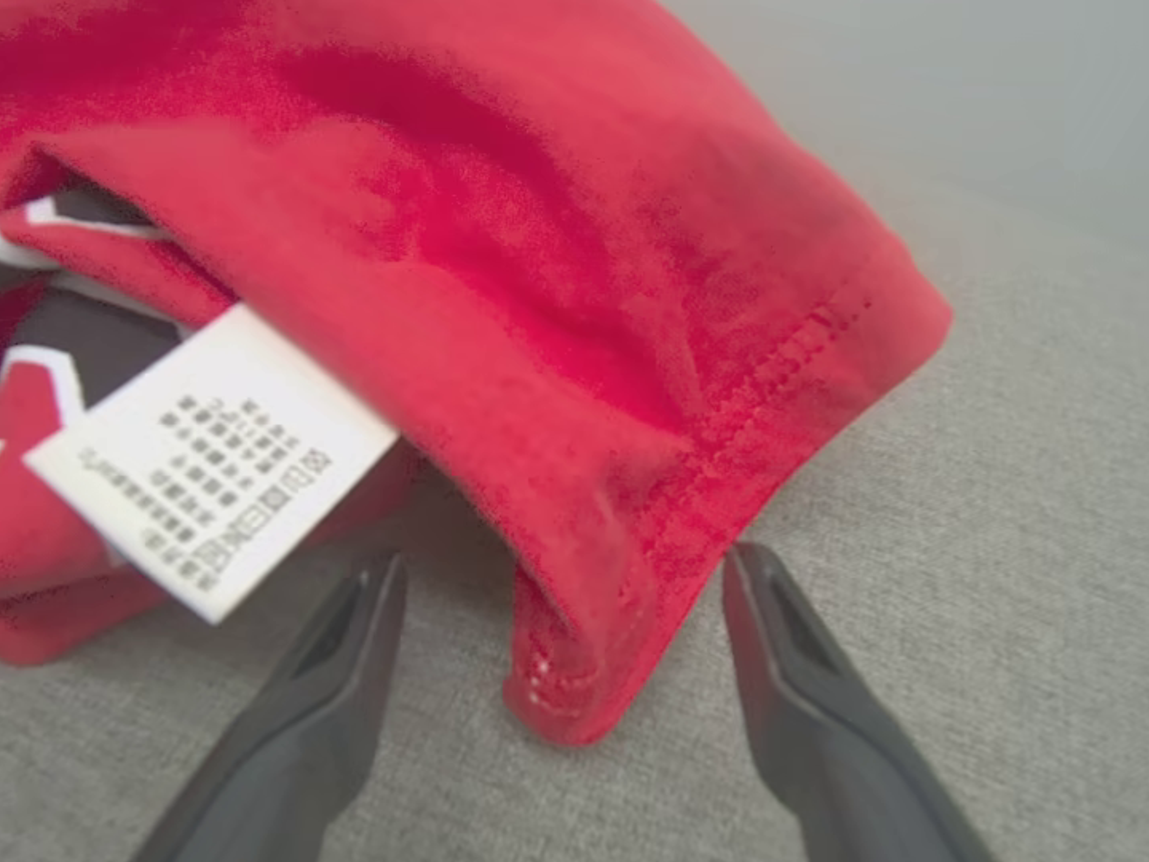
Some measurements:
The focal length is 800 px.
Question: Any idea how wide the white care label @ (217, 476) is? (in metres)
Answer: 0.030

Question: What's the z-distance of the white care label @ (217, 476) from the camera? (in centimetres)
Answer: 8.6

